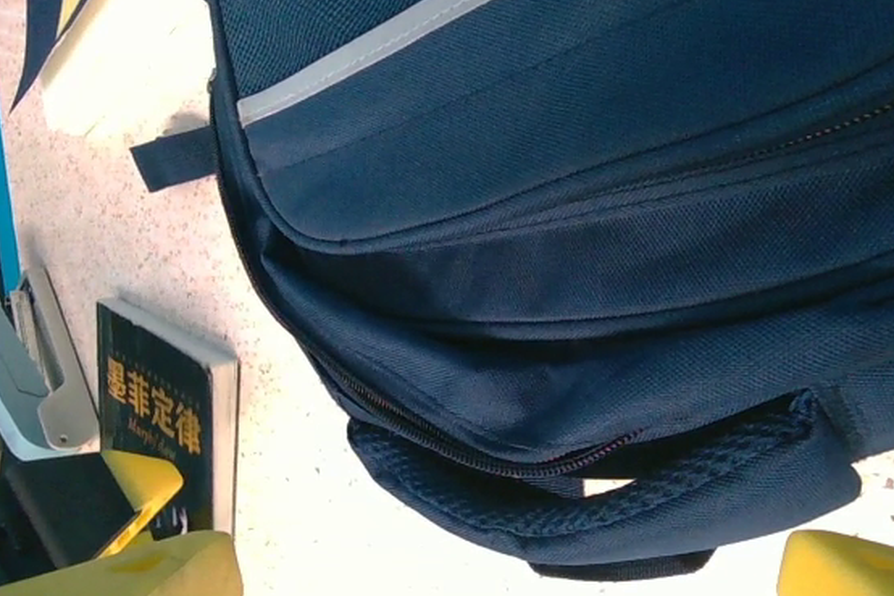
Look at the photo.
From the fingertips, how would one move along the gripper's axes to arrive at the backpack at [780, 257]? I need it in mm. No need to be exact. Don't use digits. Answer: Right: fifty-one millimetres, up: thirty-two millimetres, forward: forty-four millimetres
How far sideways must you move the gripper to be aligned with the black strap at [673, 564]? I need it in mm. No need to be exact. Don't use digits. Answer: Right: forty-four millimetres
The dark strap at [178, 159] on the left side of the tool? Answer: Yes
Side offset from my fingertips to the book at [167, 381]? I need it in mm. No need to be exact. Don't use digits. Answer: Left: one hundred ninety-seven millimetres
